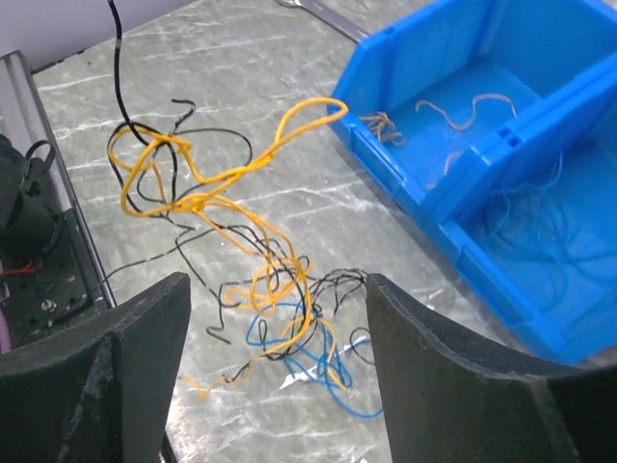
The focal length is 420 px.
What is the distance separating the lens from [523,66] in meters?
0.470

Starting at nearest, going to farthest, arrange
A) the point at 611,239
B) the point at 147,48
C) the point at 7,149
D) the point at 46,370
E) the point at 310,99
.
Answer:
the point at 46,370
the point at 7,149
the point at 611,239
the point at 310,99
the point at 147,48

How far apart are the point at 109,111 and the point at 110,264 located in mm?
205

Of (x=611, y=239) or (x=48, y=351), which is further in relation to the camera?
(x=611, y=239)

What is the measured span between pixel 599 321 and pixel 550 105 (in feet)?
0.553

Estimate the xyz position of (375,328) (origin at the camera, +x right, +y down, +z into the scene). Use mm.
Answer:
(22, 31, 137)

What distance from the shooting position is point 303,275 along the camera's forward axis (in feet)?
1.322

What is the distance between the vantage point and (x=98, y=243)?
42.7cm

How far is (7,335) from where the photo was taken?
34.9 centimetres

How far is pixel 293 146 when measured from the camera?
18.36 inches

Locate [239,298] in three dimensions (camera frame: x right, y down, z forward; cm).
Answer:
(-6.6, 6.4, 39.7)

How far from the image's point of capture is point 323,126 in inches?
18.75

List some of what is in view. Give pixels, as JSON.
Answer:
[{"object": "cables", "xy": [281, 270]}]

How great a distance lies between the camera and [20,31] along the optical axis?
529 millimetres

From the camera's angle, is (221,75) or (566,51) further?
(221,75)

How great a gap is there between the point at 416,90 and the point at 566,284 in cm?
25.2

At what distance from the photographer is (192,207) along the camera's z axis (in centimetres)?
44.0

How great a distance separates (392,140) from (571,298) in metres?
0.227
